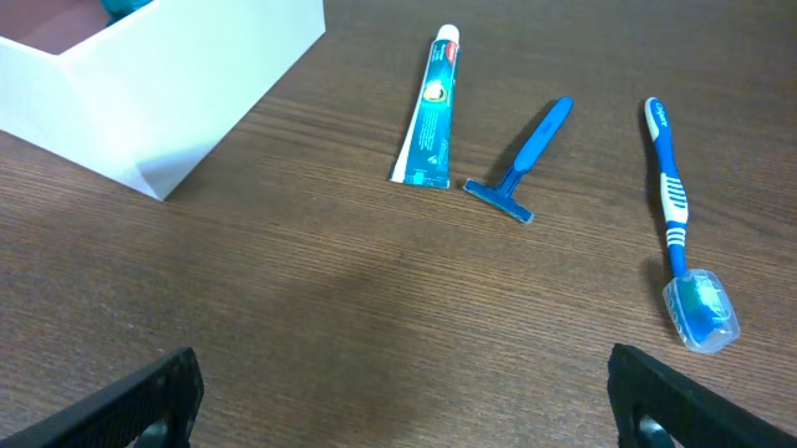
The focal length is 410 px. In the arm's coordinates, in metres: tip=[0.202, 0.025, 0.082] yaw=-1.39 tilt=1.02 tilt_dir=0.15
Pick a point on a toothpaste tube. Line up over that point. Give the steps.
Toothpaste tube: at (421, 163)
Where the gripper would land: (382, 425)
Offset right in the image ~ 0.020 m
Offset up in the image ~ 0.141 m
Image right, in the arm's axes = (cos(yaw), sin(yaw)) = (cos(-1.39), sin(-1.39)) = (0.180, -0.984)
Image up, in the arm's axes = (-sin(yaw), cos(yaw)) = (0.984, 0.180)
Move = offset right * image right + offset up * image up = 0.020 * (0.180, -0.984) + 0.141 * (0.984, 0.180) = (0.142, 0.006) m
Goal = tip + move = (0.202, 0.025) + (0.142, 0.006) = (0.344, 0.031) m
Distance to move = sqrt(0.142**2 + 0.006**2) = 0.142 m
Lined up already (within 0.02 m)? 0.142 >= 0.02, so no
